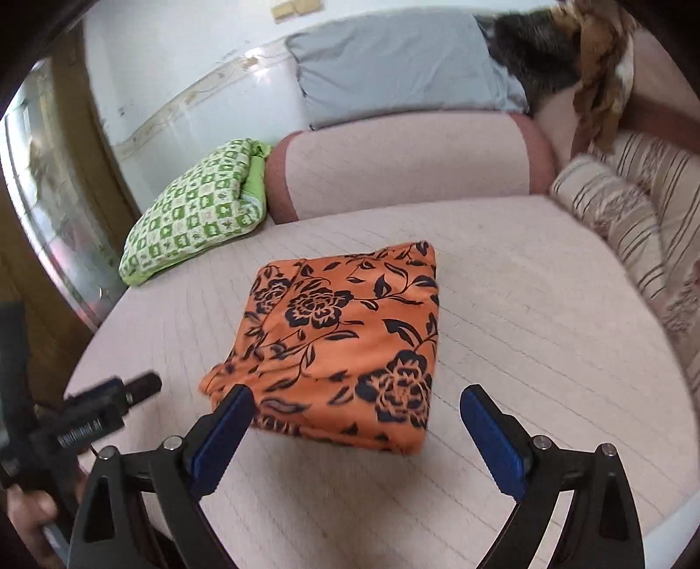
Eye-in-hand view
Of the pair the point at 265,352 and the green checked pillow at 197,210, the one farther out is the green checked pillow at 197,210.
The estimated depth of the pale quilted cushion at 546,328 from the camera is 269 mm.
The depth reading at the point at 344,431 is 212 mm.
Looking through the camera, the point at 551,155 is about 492 mm away.
